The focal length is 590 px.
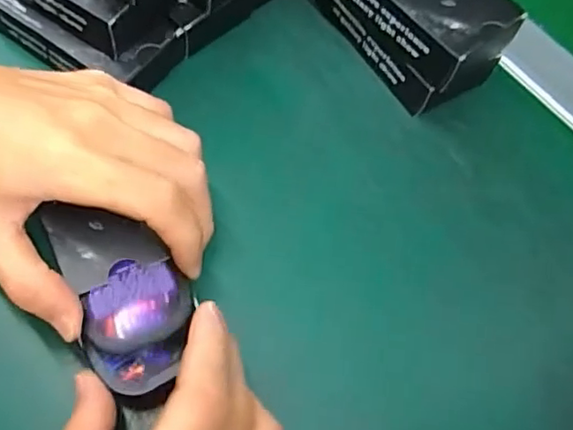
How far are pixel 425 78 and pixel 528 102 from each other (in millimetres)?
76

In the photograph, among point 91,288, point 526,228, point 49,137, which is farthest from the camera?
point 526,228

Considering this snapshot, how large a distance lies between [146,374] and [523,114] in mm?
255

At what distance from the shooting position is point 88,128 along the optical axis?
0.23 m

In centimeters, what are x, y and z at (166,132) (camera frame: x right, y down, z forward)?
(-5.4, -3.6, 25.8)

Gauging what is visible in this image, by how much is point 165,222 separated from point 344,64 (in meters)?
0.17

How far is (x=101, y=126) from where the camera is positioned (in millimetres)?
234

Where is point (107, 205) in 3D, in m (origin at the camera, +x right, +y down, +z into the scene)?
(-0.071, -0.004, 0.227)

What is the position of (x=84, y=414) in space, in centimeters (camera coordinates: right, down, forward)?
(-7.9, 7.8, 22.5)

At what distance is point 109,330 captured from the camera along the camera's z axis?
239 mm

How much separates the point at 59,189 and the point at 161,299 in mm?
64

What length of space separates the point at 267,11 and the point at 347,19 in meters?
0.05

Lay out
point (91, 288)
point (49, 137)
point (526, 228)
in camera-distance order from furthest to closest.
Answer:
point (526, 228) → point (91, 288) → point (49, 137)

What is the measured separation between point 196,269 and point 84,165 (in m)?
0.07

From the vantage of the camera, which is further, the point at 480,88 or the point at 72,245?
the point at 480,88

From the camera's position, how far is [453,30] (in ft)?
0.99

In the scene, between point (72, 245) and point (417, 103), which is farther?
point (417, 103)

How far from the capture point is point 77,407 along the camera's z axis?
0.742 feet

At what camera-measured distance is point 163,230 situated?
234mm

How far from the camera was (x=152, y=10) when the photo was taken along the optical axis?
0.989 ft

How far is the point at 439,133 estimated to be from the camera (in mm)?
335

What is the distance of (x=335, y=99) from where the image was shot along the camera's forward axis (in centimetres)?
34.2

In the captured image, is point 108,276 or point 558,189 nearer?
point 108,276
